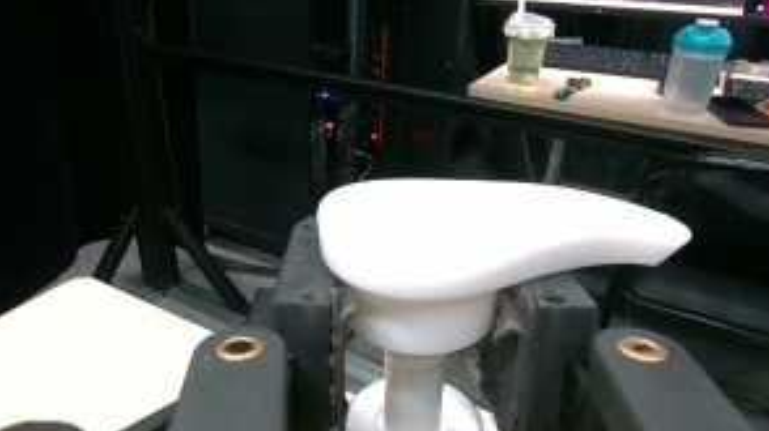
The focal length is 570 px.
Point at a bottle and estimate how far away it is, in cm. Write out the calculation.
Location: (702, 43)
Endpoints: (677, 114), (710, 20)
Size in the image = sqrt((710 - 677)^2 + (114 - 20)^2) = 100 px
True size ≈ 16.4 cm
Distance = focal length * true size / size in the image = 570 * 16.4 / 100 = 93.5 cm
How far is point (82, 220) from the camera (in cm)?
163.2
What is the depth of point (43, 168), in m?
1.46
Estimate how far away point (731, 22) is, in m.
1.24
